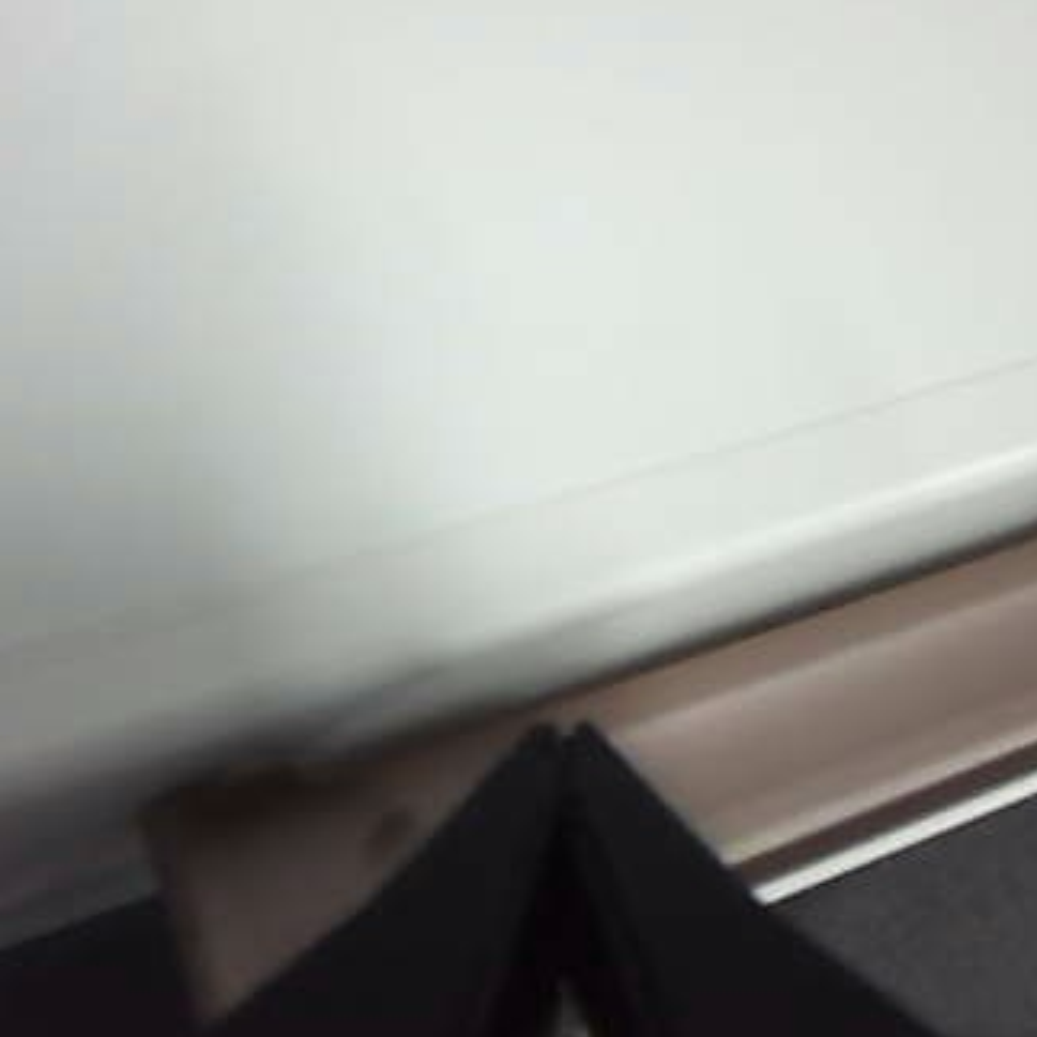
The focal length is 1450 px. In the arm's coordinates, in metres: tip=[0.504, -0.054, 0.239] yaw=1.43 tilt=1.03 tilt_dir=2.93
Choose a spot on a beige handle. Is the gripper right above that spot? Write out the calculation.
Beige handle: pixel (862, 717)
Where the gripper would land: (552, 902)
Gap right in the image ≈ 0.036 m
Gap up in the image ≈ 0.027 m
Image right, in the arm's axes = (cos(yaw), sin(yaw)) = (cos(1.43), sin(1.43)) = (0.140, 0.990)
Image up, in the arm's axes = (-sin(yaw), cos(yaw)) = (-0.990, 0.140)
Move = gap right × image right + gap up × image up = 0.036 × (0.140, 0.990) + 0.027 × (-0.990, 0.140) = (-0.022, 0.039) m
New position = tip + move = (0.504, -0.054) + (-0.022, 0.039) = (0.482, -0.015) m
Distance to move = √((-0.022)² + 0.039²) = 0.045 m
Lined up (within 0.02 m)? 0.045 ≥ 0.02, so no
